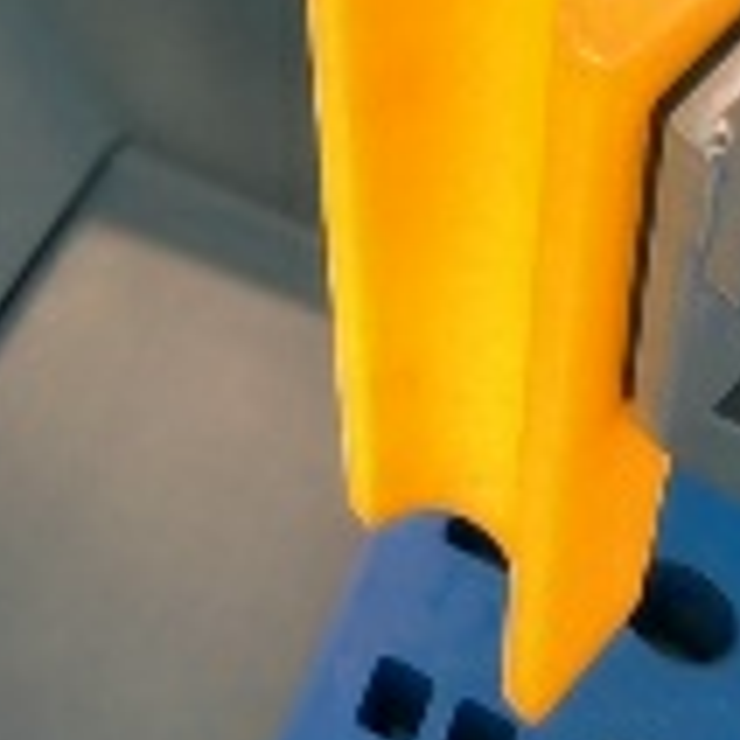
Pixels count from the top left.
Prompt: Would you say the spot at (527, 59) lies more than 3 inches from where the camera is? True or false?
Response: True.

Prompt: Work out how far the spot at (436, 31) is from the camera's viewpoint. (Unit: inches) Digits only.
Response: 5.3

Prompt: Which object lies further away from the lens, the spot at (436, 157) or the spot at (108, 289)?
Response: spot at (108, 289)

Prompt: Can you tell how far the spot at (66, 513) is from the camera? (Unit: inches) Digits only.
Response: 19.8

